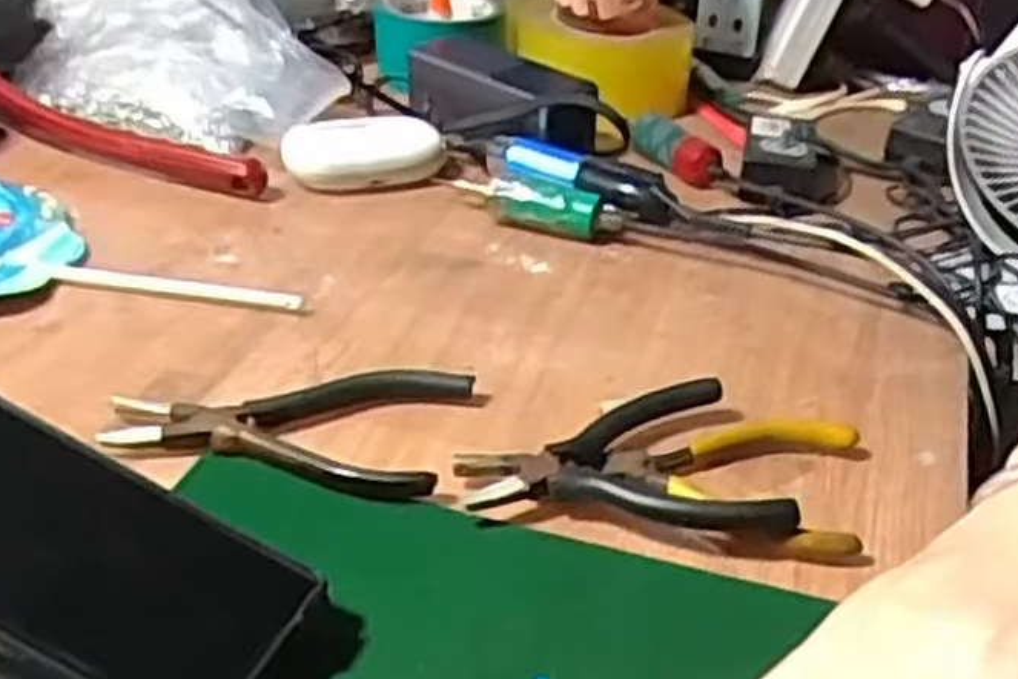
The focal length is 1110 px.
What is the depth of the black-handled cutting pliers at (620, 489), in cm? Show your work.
Edge pixels: (454, 469), (795, 500)
Real size across the line of sight ≈ 13.8 cm
Size in pixels = √((795 − 454)² + (500 − 469)²) = 342 px
Depth = focal length × real size / size in pixels = 1110 × 13.8 / 342 = 44.8 cm
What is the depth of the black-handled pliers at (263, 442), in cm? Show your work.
Edge pixels: (112, 399), (473, 399)
Real size across the line of sight ≈ 15.2 cm
Size in pixels = 473 − 112 = 361 px
Depth = focal length × real size / size in pixels = 1110 × 15.2 / 361 = 46.7 cm
